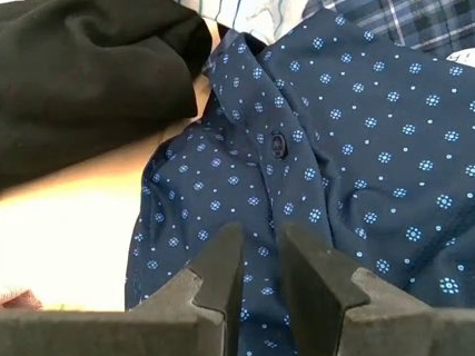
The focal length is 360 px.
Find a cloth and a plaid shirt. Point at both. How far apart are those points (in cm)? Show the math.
Cloth: at (15, 87), depth ≈ 18.6 cm
Plaid shirt: at (439, 12), depth ≈ 17.3 cm
Gap in the image plane ≈ 21.6 cm
Depth gap = 18.6 − 17.3 = 1.3 cm
Distance = √(gap in the image plane² + depth gap²) = √(21.6² + 1.3²) = 21.6 cm
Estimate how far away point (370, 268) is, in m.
0.126
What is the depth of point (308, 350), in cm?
7.8
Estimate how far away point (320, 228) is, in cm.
13.5
